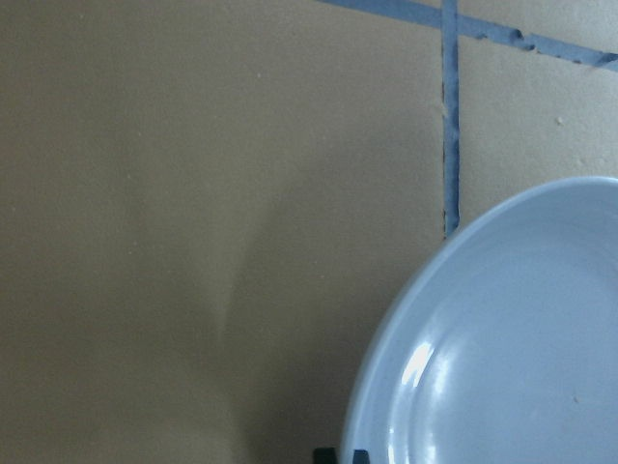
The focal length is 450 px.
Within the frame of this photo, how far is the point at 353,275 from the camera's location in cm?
19.2

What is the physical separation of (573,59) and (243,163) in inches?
8.21

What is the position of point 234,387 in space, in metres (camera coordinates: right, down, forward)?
(-0.029, 0.058, 0.171)

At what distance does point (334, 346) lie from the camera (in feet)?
0.616

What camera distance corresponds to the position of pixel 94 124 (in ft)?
0.496

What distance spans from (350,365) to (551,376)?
0.096 meters

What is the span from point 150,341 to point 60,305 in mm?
31

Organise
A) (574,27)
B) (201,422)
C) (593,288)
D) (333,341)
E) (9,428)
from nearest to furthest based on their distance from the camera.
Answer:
(9,428) < (201,422) < (333,341) < (593,288) < (574,27)

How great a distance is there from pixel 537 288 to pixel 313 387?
111mm

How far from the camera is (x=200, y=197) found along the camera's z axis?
0.166 metres

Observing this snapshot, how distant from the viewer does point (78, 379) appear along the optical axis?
0.489 feet

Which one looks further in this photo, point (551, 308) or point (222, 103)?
point (551, 308)

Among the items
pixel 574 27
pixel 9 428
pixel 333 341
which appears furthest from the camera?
pixel 574 27

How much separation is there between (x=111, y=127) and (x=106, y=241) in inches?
1.53

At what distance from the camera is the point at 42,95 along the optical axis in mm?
144

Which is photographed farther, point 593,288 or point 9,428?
point 593,288

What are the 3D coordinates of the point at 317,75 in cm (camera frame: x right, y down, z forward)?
(0.3, -6.6, 18.7)

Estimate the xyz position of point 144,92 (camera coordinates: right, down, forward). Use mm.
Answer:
(-58, -50, 158)

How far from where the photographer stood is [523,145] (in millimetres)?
239

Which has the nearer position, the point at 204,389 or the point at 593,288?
the point at 204,389

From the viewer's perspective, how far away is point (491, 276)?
0.198 meters

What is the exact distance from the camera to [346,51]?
0.193 meters

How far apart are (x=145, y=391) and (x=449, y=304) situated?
12.5 cm
